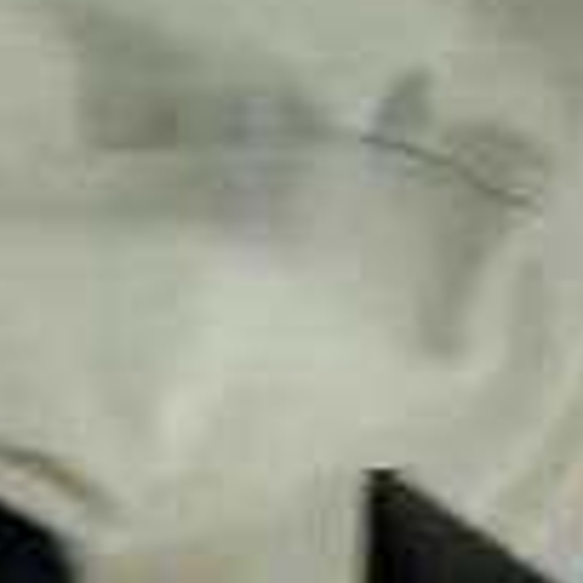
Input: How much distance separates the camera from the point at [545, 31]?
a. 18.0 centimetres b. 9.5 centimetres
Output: a. 18.0 centimetres
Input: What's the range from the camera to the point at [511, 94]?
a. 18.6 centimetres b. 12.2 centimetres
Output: a. 18.6 centimetres
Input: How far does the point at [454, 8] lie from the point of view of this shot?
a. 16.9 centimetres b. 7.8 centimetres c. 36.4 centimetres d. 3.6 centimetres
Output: a. 16.9 centimetres
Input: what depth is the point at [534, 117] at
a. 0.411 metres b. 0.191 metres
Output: b. 0.191 metres
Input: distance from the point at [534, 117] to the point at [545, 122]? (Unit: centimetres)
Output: 0.3 centimetres
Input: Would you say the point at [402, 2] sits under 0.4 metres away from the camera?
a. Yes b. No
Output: a. Yes
